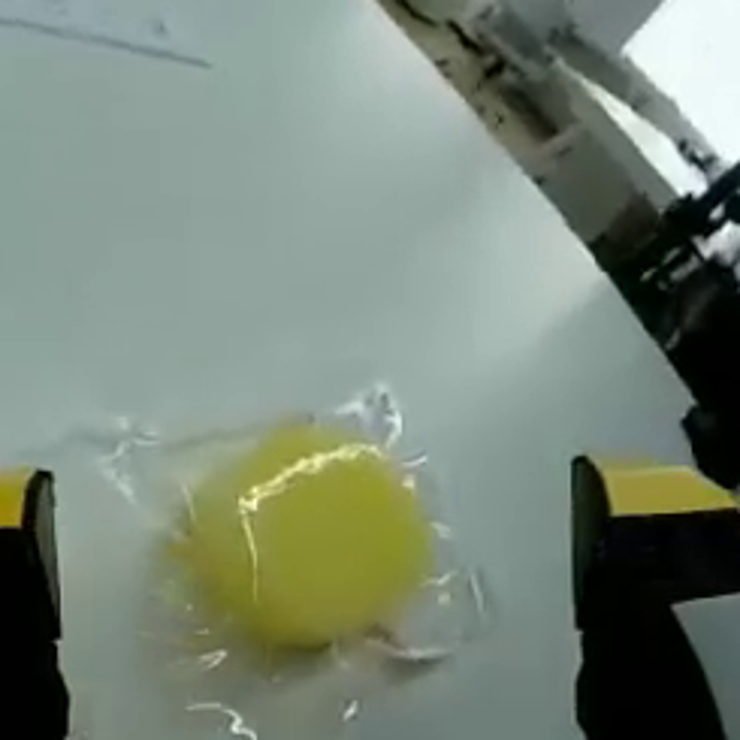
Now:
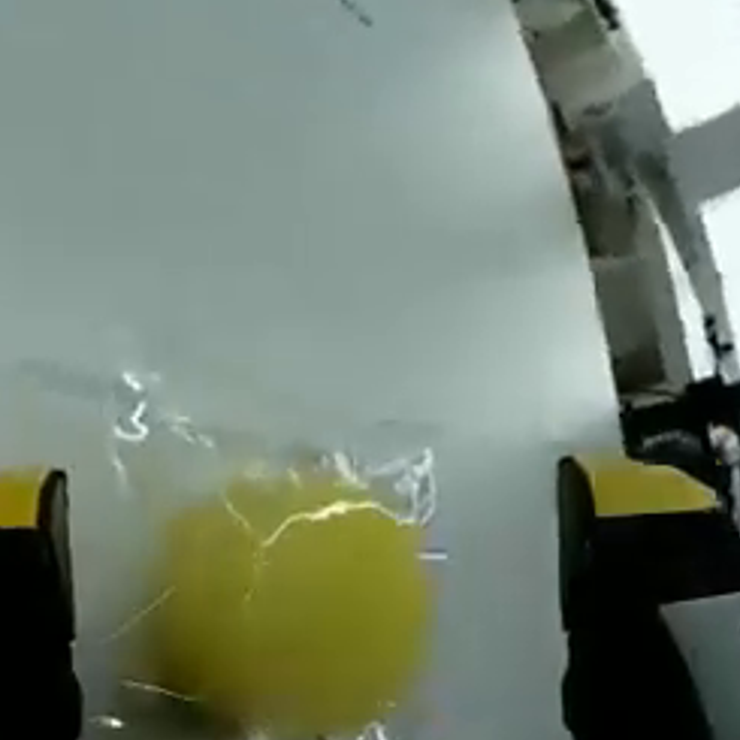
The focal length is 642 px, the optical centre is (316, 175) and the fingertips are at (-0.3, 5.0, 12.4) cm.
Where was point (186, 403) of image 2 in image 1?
[162, 422]
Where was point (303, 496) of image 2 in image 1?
[277, 455]
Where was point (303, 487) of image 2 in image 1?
[275, 447]
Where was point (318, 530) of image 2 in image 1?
[300, 480]
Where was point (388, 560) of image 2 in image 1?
[373, 489]
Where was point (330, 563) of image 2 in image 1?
[318, 507]
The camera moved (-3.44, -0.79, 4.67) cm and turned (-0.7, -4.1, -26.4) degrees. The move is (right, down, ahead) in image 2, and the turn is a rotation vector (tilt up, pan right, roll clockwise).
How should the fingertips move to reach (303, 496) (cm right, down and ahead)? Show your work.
Match in image 1: (277, 455)
Lens distortion: too large to triangulate
Depth by eye ≈ 15.1 cm
Right of the camera ≈ -0.3 cm
Down from the camera ≈ 8.3 cm
Offset = (right, down, depth) - fingertips = (-0.3, 8.3, 15.1) - (-0.3, 5.0, 12.4) = (0.0, 3.3, 2.7) cm
Between the fingers? no
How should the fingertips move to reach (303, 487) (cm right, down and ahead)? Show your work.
Match in image 1: (275, 447)
Lens distortion: too large to triangulate
Depth by eye ≈ 15.5 cm
Right of the camera ≈ -0.3 cm
Down from the camera ≈ 8.2 cm
Offset = (right, down, depth) - fingertips = (-0.3, 8.2, 15.5) - (-0.3, 5.0, 12.4) = (0.0, 3.2, 3.1) cm
Between the fingers? no
